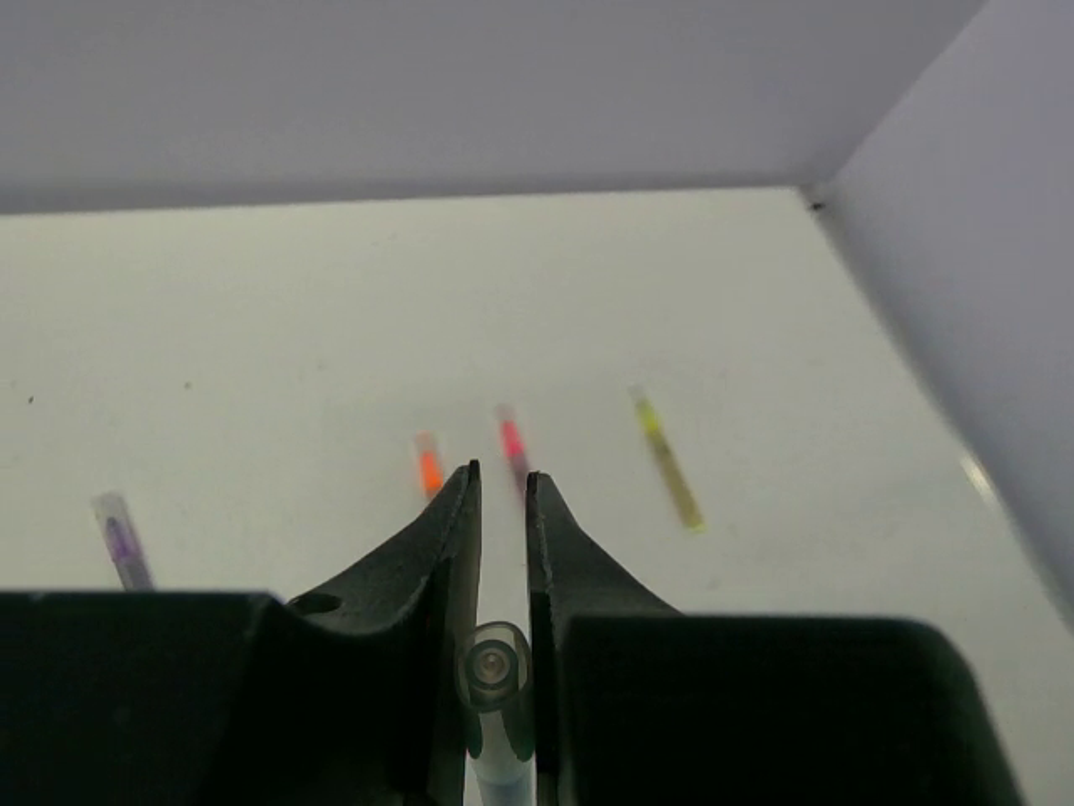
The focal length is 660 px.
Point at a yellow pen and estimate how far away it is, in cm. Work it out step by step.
Location: (692, 519)
Opposite edges: (633, 387), (697, 531)
Apparent span = √((697 - 633)² + (531 - 387)²) = 158 px
Actual span ≈ 11.9 cm
Distance from the camera = focal length · actual span / apparent span = 660 · 11.9 / 158 = 49.7 cm
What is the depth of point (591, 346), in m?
0.520
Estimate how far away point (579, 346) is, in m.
0.517
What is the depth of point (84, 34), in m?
0.355
